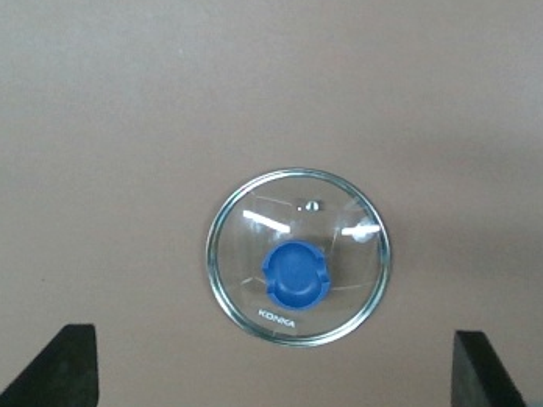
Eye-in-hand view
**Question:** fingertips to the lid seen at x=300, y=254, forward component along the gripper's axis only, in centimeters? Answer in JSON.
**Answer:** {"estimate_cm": 35.5}

